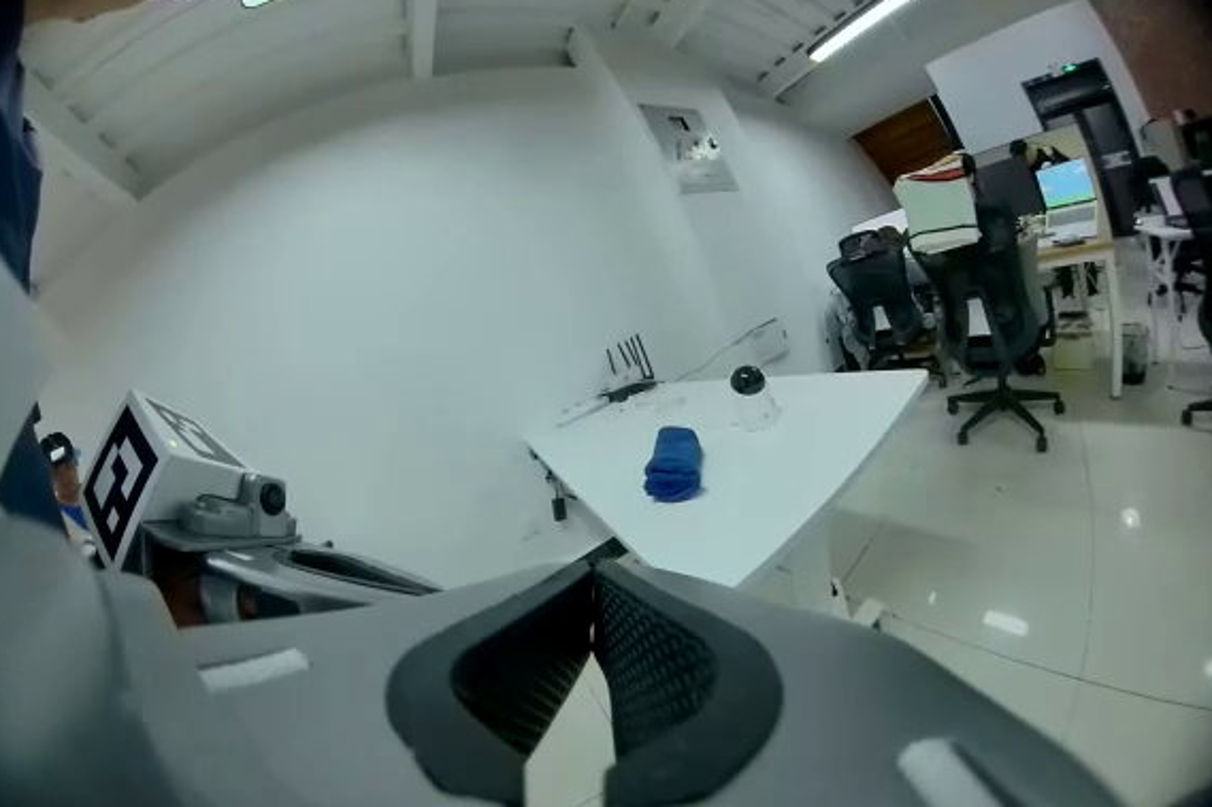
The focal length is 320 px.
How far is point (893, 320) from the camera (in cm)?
155.0
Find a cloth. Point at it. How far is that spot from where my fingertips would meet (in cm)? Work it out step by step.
Where the fingertips would meet: pixel (577, 558), depth ≈ 10.7 cm
Cloth: pixel (674, 463), depth ≈ 44.6 cm
Forward = object depth - fingertip depth = 44.6 - 10.7 = 33.9 cm
Right of the fingertips ≈ 11.6 cm
Down from the fingertips ≈ 2.8 cm
Distance = √(forward² + right² + down²) = √(33.9² + 11.6² + 2.8²) = 35.9 cm
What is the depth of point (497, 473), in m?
1.32
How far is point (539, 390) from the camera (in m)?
1.39
